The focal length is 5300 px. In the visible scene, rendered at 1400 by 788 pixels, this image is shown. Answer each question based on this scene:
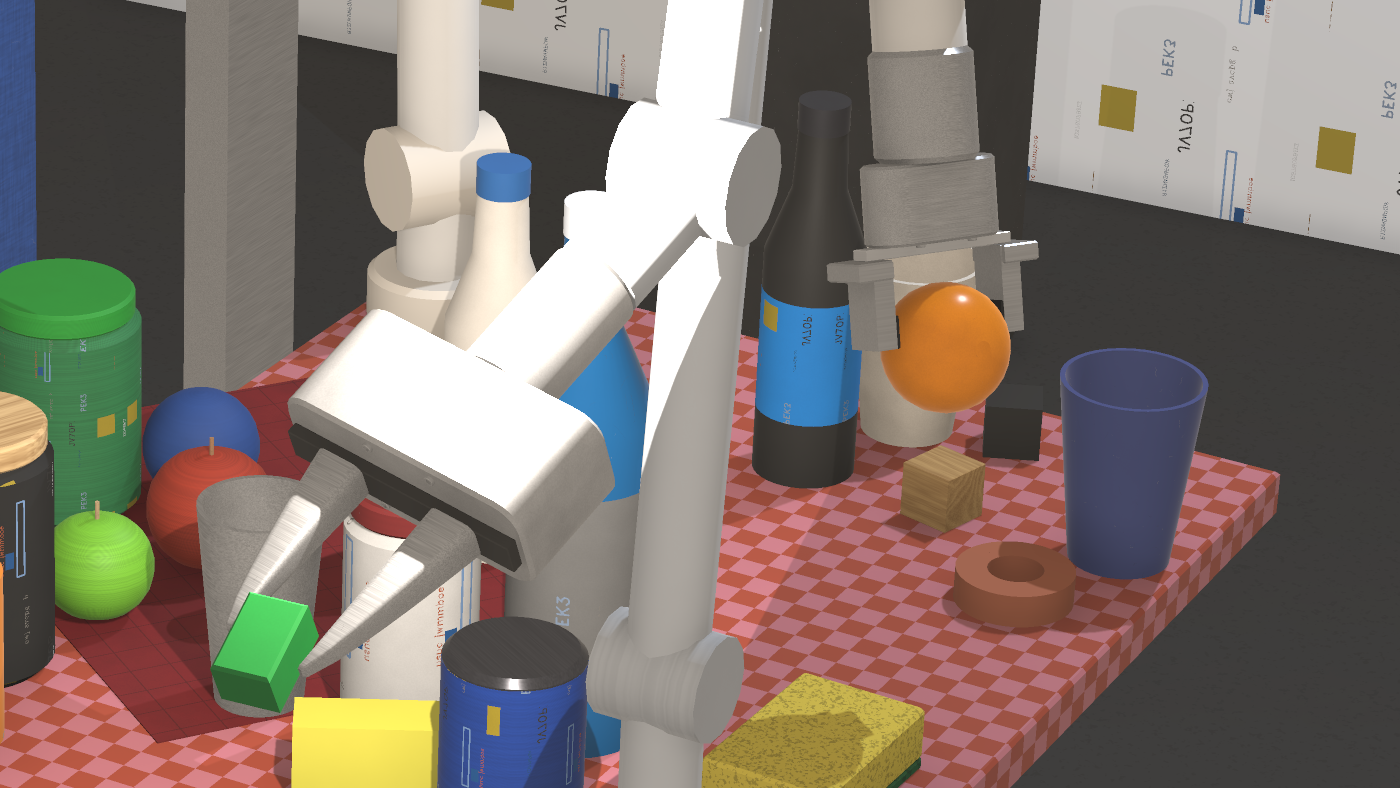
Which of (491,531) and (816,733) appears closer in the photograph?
(491,531)

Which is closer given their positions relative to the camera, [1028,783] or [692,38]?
[692,38]

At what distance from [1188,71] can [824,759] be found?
8.306ft

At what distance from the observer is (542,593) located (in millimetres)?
2739

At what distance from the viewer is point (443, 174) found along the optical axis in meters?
3.191

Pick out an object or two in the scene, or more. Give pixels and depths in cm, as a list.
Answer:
- bottle (809, 313): 302.8 cm

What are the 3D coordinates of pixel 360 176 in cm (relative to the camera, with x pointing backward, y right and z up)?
(-520.4, -33.3, 21.4)

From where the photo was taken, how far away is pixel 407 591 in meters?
2.196

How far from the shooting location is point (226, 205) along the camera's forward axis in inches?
165.46

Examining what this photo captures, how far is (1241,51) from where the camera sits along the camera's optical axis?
5.132m

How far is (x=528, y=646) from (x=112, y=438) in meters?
0.410

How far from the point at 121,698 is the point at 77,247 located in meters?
2.247

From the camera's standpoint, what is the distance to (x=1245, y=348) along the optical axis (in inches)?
194.31

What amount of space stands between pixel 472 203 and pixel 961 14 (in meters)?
0.563

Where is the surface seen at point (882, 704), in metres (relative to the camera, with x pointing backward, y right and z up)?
(-2.771, 0.095, -0.162)

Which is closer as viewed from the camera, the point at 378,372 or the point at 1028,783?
the point at 378,372

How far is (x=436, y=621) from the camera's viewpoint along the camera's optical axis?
273.3 cm

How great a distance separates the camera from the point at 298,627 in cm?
218.7
